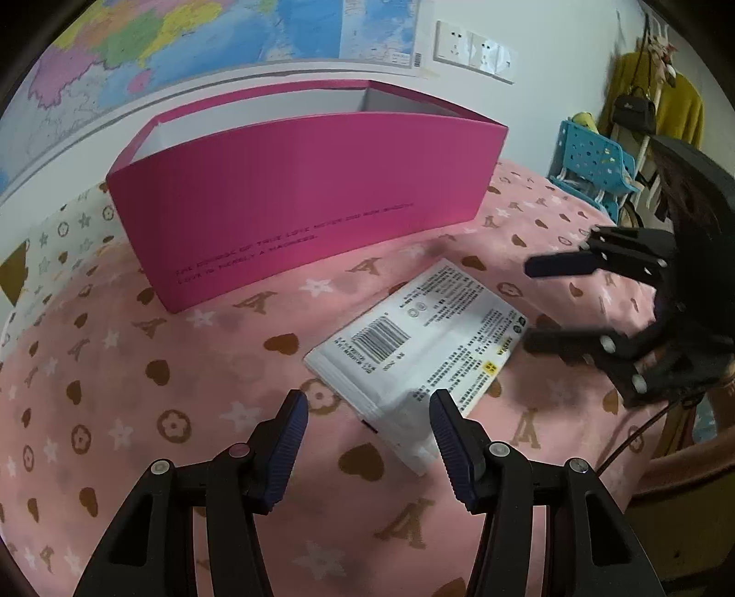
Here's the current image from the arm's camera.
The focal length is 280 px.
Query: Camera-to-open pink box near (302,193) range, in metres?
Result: about 0.151 m
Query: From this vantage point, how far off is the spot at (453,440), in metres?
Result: about 0.089 m
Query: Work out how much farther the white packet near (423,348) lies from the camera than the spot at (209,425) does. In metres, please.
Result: about 0.041 m
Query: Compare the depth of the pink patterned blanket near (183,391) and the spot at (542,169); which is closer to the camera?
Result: the pink patterned blanket near (183,391)
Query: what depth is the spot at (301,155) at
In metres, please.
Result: about 0.131 m
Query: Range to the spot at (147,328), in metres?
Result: about 0.148 m
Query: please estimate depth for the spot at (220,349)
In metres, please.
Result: about 0.146 m
